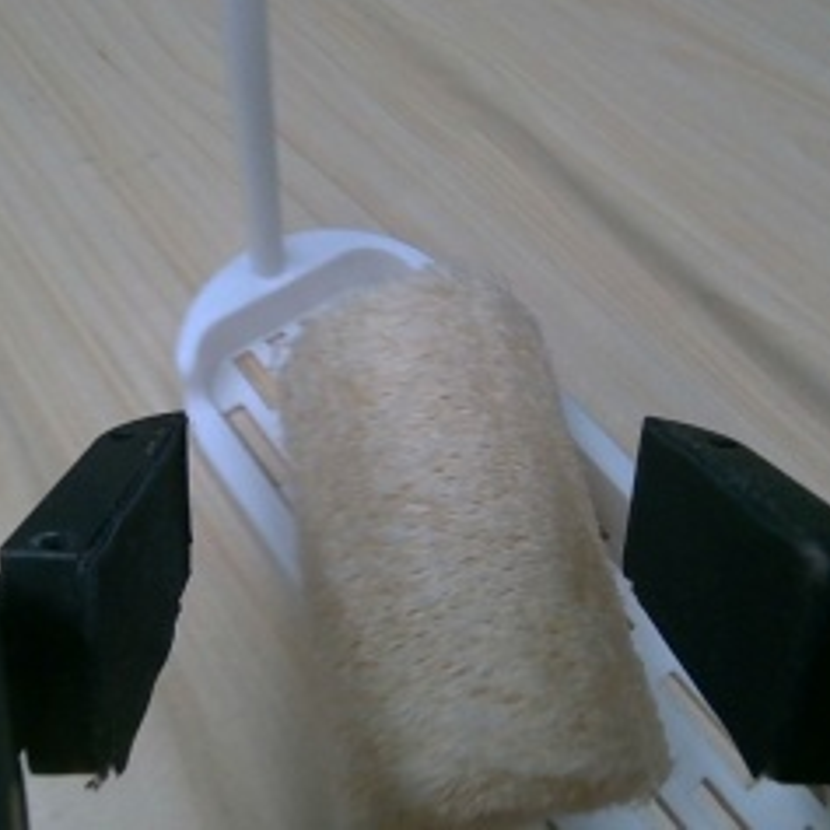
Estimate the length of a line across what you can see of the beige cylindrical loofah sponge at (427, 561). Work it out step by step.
Real size ≈ 4.2 cm
Endpoints: (310, 592), (595, 519)
Apparent size = √((595 - 310)² + (592 - 519)²) = 294 px
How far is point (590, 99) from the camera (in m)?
0.223
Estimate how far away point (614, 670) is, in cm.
9.4
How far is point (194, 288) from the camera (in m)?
0.188
